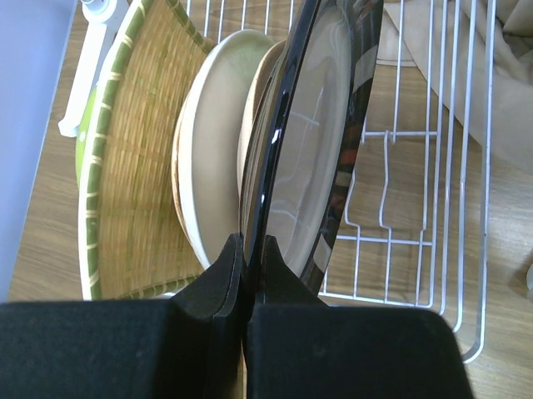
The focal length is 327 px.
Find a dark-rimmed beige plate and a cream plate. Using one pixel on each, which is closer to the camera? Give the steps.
Dark-rimmed beige plate: pixel (321, 141), depth ~ 22.0 cm
Cream plate: pixel (212, 158), depth ~ 19.1 cm
Depths: 19.1 < 22.0
Closer to the camera: cream plate
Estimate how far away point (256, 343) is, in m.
0.031
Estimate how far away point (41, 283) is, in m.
0.479
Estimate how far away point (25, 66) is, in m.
0.487
